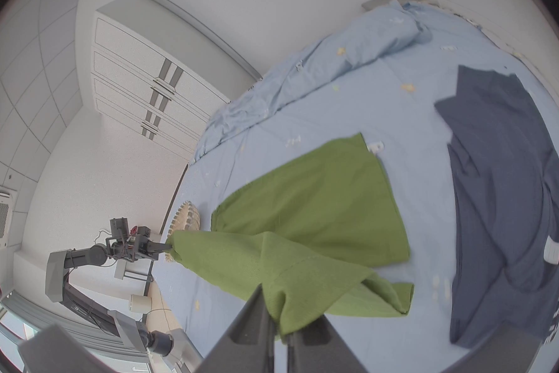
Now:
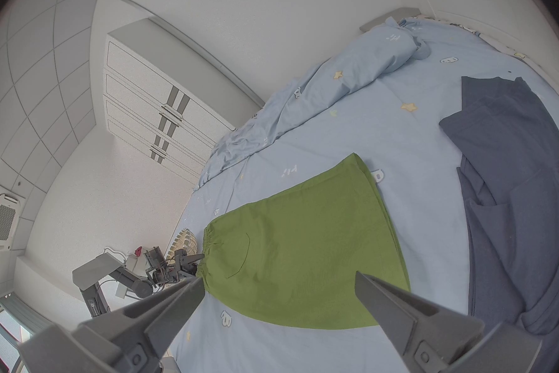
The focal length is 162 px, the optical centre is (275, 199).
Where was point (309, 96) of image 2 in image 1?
[311, 70]
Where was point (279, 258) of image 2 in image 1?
[289, 219]
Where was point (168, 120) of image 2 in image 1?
[159, 94]
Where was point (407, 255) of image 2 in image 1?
[404, 213]
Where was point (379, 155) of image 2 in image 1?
[380, 128]
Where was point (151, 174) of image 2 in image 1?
[143, 151]
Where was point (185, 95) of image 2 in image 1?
[178, 68]
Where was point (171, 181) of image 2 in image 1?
[164, 157]
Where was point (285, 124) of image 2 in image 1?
[286, 96]
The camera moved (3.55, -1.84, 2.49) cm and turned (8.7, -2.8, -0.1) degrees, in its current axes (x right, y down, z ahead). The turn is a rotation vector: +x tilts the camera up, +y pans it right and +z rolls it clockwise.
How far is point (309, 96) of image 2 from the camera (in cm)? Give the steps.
In image 1: (311, 70)
Lens distortion: too large to triangulate
Depth ≈ 50.6 cm
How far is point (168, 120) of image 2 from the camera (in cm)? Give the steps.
In image 1: (159, 94)
Lens distortion: too large to triangulate
Depth ≈ 135.6 cm
